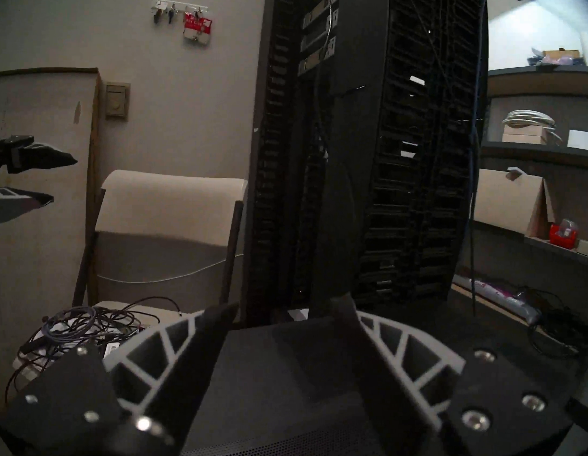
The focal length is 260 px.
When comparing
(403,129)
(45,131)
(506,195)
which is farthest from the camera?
(506,195)

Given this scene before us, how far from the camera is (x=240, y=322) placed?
1202mm

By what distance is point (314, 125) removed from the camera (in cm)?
107.1

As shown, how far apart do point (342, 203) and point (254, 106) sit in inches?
31.13

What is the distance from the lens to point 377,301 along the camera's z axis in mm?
512

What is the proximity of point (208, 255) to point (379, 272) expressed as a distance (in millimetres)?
861

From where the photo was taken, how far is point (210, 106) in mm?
1018

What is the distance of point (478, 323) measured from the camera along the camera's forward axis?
0.465m

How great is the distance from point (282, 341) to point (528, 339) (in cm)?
116.0

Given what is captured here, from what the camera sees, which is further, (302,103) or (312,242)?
(312,242)

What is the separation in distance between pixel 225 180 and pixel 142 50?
62.3 centimetres

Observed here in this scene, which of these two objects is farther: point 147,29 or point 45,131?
point 147,29

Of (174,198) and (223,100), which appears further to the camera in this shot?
(223,100)

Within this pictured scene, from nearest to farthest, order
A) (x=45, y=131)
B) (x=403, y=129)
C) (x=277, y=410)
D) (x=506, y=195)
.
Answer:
(x=277, y=410) → (x=403, y=129) → (x=45, y=131) → (x=506, y=195)

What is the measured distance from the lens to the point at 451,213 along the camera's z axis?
548 mm

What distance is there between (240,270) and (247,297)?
0.475ft

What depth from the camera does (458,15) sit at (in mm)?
442

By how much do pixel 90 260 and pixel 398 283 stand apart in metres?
0.877

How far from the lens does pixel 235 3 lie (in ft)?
3.116

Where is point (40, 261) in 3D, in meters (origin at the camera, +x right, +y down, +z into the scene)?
(-0.843, 0.107, 0.719)

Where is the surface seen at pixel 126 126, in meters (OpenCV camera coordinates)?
(-0.626, -0.384, 0.904)

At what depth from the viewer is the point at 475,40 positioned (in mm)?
472

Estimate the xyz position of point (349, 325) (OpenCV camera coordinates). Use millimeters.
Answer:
(20, 35, 93)
